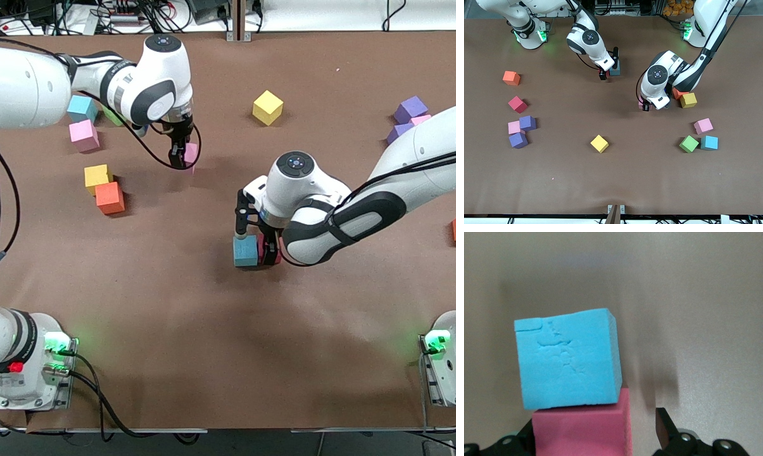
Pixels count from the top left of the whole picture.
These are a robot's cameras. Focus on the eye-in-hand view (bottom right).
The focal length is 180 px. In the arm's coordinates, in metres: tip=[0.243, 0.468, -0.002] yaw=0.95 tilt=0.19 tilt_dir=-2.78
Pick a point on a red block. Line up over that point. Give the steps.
Red block: pixel (581, 430)
Going straight down, the gripper lands at: (602, 410)
Error right in the picture ≈ -0.001 m
Error up in the picture ≈ 0.009 m (as if seen from straight overhead; perspective puts the point's pixel below the landing spot)
Picture right, in the arm's axes = (cos(yaw), sin(yaw)) = (cos(0.95), sin(0.95)) = (0.582, 0.813)
Picture up, in the arm's axes = (-sin(yaw), cos(yaw)) = (-0.813, 0.582)
Move = error right × picture right + error up × picture up = -0.001 × (0.582, 0.813) + 0.009 × (-0.813, 0.582) = (-0.008, 0.004) m
Goal = tip + move = (0.243, 0.468) + (-0.008, 0.004) = (0.235, 0.472) m
Distance to move = √((-0.008)² + 0.004²) = 0.009 m
Lined up already (within 0.02 m)? 0.009 < 0.02, so yes
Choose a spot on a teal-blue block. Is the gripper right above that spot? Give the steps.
Teal-blue block: pixel (567, 365)
Going straight down, the gripper lands at: (602, 410)
Error right in the picture ≈ -0.010 m
Error up in the picture ≈ 0.048 m
Picture right, in the arm's axes = (cos(yaw), sin(yaw)) = (cos(0.95), sin(0.95)) = (0.582, 0.813)
Picture up, in the arm's axes = (-sin(yaw), cos(yaw)) = (-0.813, 0.582)
Move = error right × picture right + error up × picture up = -0.010 × (0.582, 0.813) + 0.048 × (-0.813, 0.582) = (-0.045, 0.020) m
Goal = tip + move = (0.243, 0.468) + (-0.045, 0.020) = (0.198, 0.488) m
Distance to move = √((-0.045)² + 0.020²) = 0.049 m
Lined up (within 0.02 m)? 0.049 ≥ 0.02, so no
